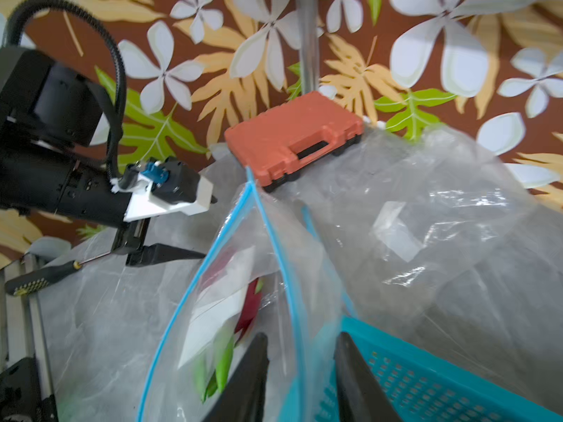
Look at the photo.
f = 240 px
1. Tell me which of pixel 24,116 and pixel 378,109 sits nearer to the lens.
Pixel 24,116
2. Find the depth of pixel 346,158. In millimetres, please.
About 520 millimeters
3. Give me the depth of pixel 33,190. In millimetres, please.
About 227 millimeters
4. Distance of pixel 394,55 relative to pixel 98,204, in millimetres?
About 571 millimeters
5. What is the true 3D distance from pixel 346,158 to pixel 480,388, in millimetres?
About 422 millimeters
